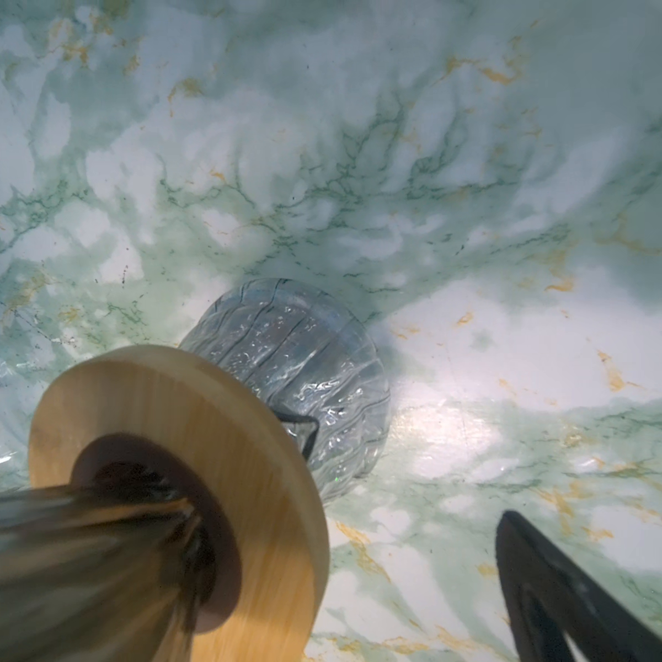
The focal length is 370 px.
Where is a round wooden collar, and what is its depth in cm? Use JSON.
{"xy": [146, 405], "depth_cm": 9.4}
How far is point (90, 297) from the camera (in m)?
0.25
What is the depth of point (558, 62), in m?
0.13
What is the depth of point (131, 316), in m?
0.24
